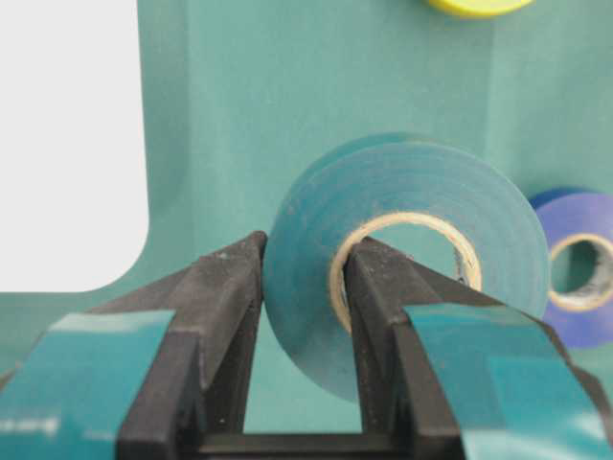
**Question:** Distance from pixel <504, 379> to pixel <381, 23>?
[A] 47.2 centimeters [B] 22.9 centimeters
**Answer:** B

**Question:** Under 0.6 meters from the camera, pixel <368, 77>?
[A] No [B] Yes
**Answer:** B

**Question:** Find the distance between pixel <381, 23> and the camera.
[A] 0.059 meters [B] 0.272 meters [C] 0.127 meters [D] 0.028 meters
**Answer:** B

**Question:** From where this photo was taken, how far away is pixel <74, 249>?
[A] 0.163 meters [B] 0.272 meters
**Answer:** B

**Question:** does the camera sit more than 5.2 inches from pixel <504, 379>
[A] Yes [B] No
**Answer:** B

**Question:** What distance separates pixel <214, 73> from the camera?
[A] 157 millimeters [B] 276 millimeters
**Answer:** B

